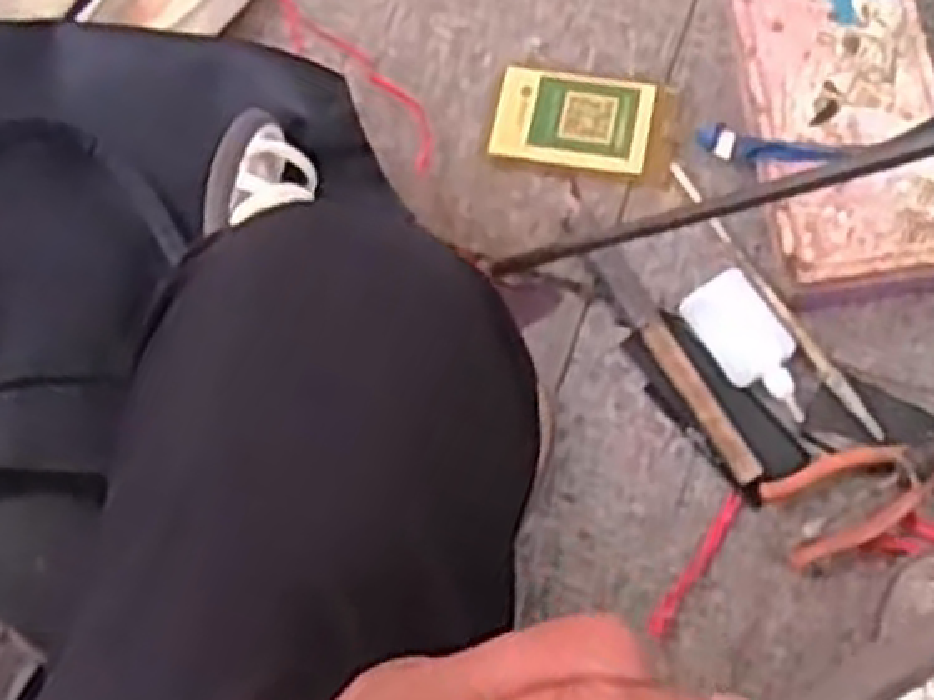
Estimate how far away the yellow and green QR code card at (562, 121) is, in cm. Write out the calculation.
Edge pixels: (494, 109), (652, 130)
Real size ≈ 10.3 cm
Apparent size = sqrt((652 - 494)^2 + (130 - 109)^2) = 159 px
Focal length ≈ 1340 px
Depth = focal length * real size / apparent size = 1340 * 10.3 / 159 = 86.8 cm
